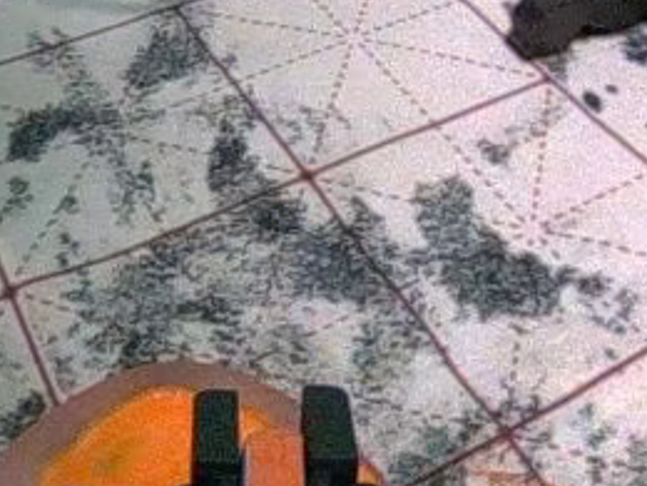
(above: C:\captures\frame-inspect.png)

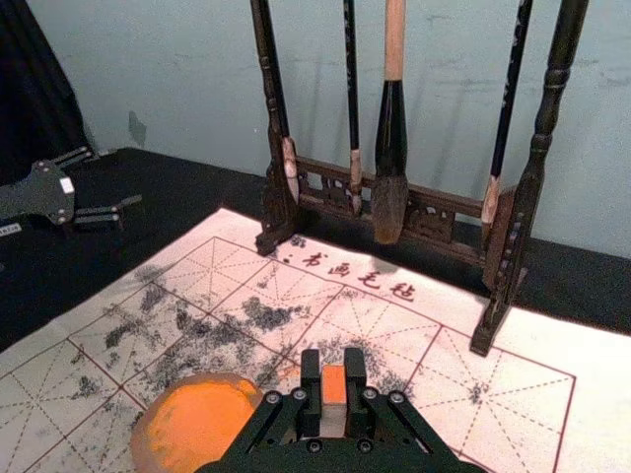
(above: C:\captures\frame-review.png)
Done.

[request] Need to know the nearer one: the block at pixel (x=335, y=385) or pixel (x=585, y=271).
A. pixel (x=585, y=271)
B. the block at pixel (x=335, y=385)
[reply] B.
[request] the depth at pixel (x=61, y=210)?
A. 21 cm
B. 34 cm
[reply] B.
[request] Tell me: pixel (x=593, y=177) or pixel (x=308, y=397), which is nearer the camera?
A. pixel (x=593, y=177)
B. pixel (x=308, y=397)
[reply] B.
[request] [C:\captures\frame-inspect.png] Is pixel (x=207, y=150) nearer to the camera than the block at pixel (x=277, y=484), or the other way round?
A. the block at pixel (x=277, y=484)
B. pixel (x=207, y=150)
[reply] A.
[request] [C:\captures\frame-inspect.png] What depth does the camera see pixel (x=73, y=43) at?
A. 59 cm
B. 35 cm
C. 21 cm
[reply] B.
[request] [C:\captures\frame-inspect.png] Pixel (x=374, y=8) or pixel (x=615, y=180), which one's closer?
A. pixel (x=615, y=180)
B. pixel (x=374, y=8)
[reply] A.
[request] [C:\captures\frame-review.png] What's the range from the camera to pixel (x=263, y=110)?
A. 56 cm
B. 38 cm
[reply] A.
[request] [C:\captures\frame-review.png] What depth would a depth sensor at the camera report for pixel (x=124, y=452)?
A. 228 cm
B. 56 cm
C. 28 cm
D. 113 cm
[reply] C.
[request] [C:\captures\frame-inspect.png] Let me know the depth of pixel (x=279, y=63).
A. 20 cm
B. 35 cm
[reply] B.
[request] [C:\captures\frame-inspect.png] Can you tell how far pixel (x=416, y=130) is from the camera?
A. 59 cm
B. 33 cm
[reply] B.
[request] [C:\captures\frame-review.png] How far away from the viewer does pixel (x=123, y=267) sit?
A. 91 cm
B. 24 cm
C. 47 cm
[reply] C.
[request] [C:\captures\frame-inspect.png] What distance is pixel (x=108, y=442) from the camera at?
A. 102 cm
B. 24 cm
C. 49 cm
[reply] B.
